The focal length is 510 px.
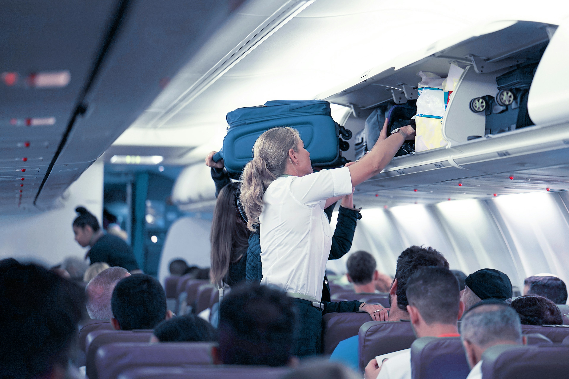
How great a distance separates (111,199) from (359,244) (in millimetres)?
8672

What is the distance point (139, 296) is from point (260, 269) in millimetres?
727

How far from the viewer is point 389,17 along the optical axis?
175 inches

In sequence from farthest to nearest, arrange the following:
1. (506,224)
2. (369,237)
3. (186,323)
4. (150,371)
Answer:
(369,237), (506,224), (186,323), (150,371)

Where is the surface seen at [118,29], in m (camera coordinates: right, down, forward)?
(-0.63, -0.61, 1.95)

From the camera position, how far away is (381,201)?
652 cm

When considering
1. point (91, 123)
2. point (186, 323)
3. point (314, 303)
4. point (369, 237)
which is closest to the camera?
point (186, 323)

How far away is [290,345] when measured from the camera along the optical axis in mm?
1459

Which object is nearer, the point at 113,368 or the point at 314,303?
the point at 113,368

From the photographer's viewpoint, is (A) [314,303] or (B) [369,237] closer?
(A) [314,303]

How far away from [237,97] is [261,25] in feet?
8.59

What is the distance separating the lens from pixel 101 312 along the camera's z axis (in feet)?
11.7

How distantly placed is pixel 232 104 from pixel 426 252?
4713 mm

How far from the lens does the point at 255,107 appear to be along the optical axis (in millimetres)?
3703

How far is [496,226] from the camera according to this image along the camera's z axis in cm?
641

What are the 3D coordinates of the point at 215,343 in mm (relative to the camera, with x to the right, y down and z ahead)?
(-245, 545, 1821)

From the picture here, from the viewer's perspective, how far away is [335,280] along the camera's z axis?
10188 millimetres

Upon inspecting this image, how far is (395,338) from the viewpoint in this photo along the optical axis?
2.32 m

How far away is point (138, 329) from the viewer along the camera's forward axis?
8.87 ft

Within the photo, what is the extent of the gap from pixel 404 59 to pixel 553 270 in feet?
12.7

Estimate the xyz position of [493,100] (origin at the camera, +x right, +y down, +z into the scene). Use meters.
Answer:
(1.27, -0.54, 3.13)

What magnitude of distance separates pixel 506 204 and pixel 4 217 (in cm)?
976

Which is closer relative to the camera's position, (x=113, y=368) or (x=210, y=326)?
(x=113, y=368)
